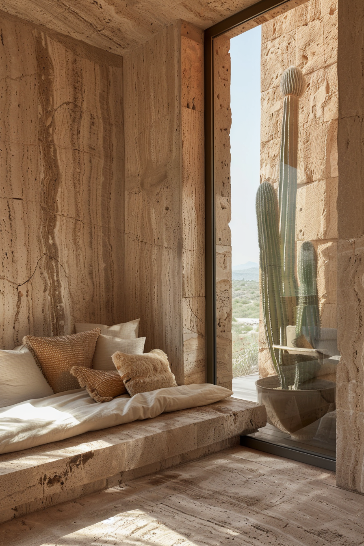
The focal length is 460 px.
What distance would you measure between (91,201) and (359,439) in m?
2.49

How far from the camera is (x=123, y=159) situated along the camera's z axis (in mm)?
3793

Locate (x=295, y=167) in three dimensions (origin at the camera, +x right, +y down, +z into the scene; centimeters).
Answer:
(66, -62, 269)

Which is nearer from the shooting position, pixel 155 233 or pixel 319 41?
pixel 319 41

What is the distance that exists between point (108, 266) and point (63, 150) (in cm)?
95

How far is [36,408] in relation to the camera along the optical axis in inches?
97.1

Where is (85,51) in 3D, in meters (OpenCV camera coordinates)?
(-0.75, -1.71, 3.55)

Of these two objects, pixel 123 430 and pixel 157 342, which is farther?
pixel 157 342

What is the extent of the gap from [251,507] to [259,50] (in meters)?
2.64

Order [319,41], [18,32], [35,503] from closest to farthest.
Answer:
[35,503] < [319,41] < [18,32]

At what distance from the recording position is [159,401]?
2617 mm

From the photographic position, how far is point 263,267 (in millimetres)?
2873

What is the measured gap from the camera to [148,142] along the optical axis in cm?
355

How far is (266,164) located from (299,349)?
115 cm

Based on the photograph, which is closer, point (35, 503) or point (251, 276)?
point (35, 503)

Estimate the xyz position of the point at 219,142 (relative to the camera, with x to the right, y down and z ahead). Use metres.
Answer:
(0.27, -0.94, 3.30)

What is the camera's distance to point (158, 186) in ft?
11.4

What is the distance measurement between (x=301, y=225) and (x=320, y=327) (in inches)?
23.2

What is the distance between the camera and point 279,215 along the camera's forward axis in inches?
109

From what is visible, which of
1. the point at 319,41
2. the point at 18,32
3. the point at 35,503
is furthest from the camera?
the point at 18,32

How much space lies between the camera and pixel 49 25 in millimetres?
3293

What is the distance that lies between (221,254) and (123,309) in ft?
3.27

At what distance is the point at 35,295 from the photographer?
10.7 ft
